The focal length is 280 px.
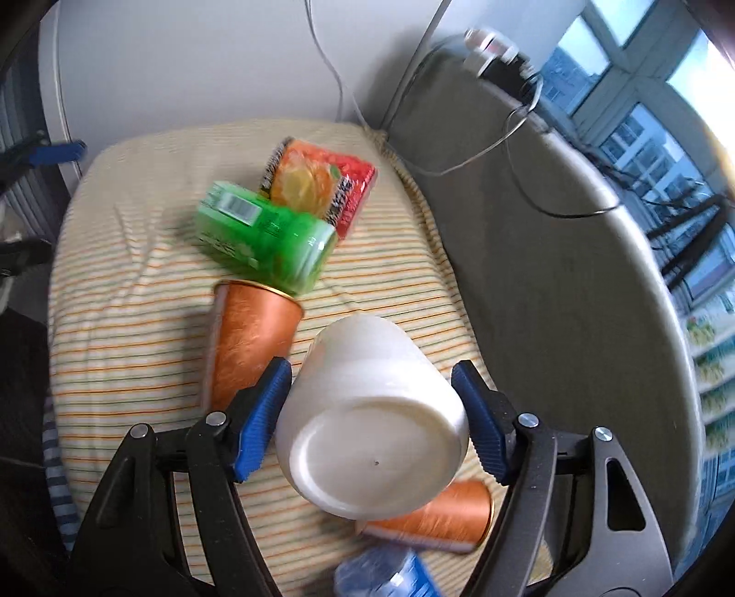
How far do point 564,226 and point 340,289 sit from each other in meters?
0.240

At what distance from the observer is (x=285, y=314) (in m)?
0.183

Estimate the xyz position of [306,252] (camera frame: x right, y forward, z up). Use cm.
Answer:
(-4.8, 21.4, 3.0)

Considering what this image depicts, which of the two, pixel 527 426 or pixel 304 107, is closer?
pixel 527 426

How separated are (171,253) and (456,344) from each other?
0.309m

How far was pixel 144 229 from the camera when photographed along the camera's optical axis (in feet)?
0.736

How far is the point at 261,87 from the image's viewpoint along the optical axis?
0.352 meters

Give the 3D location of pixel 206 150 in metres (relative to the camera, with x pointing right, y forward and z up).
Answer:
(-0.221, 0.305, 0.193)

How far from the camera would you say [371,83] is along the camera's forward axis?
16.37 inches

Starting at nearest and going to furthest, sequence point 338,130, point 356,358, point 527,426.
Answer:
point 527,426
point 356,358
point 338,130

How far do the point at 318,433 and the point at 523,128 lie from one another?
0.338 meters

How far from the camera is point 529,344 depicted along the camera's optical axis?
0.939 feet

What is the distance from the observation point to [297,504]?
0.552 feet

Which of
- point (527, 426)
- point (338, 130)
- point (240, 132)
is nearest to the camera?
point (527, 426)

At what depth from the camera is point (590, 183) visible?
20.1 centimetres

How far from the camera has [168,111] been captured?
11.94 inches

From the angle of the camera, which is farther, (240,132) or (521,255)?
(240,132)

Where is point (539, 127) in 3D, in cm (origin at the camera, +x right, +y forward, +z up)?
(19.3, 23.4, 18.4)

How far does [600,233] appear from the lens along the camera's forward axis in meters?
0.198

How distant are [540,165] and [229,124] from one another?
1.425 ft

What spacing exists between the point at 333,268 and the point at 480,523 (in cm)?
26.4

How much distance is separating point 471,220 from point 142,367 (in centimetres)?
39.0

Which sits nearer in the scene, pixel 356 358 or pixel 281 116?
pixel 356 358
